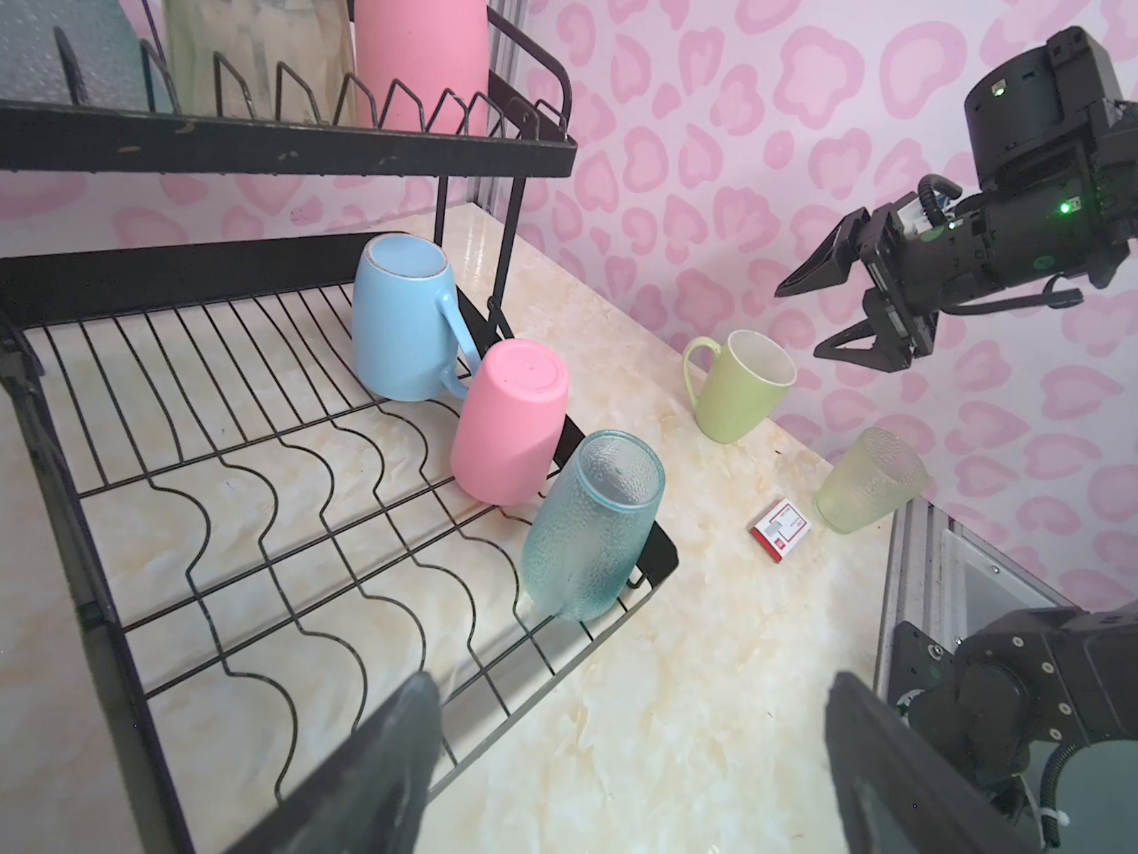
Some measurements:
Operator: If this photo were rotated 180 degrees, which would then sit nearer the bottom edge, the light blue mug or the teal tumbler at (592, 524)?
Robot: the light blue mug
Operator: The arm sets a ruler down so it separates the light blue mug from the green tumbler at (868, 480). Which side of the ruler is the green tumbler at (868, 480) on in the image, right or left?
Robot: right
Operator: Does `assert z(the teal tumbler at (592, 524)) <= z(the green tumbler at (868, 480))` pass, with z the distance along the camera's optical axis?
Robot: yes
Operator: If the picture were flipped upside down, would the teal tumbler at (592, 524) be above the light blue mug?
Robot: yes
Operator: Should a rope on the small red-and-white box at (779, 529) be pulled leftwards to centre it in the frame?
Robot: yes
